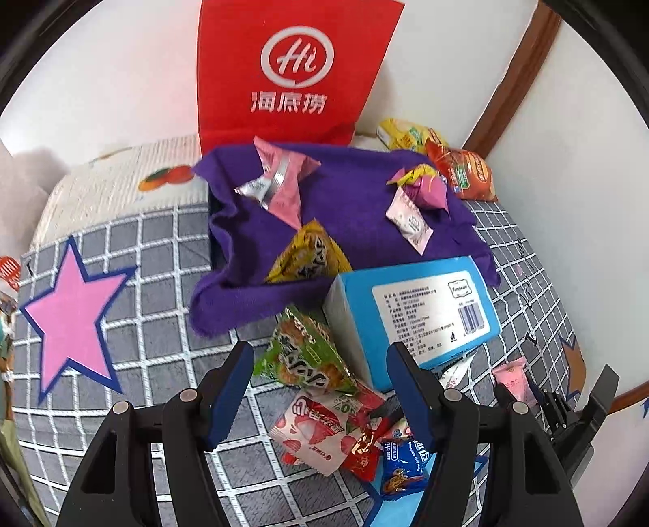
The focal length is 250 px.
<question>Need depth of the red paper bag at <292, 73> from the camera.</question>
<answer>about 8.5 in</answer>
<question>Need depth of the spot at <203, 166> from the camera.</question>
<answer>about 9.4 in</answer>
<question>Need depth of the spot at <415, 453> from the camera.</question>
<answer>about 5.9 in</answer>
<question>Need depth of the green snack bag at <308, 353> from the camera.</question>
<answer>about 5.8 in</answer>
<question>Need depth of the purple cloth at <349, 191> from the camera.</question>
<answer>about 12.3 in</answer>
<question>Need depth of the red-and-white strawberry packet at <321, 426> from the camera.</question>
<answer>about 5.7 in</answer>
